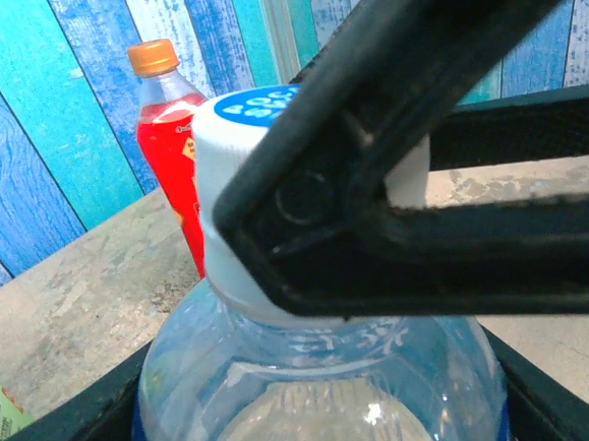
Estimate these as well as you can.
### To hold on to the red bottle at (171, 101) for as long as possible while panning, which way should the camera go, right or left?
Left.

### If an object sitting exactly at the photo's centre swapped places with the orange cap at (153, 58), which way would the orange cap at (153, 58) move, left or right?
Right.

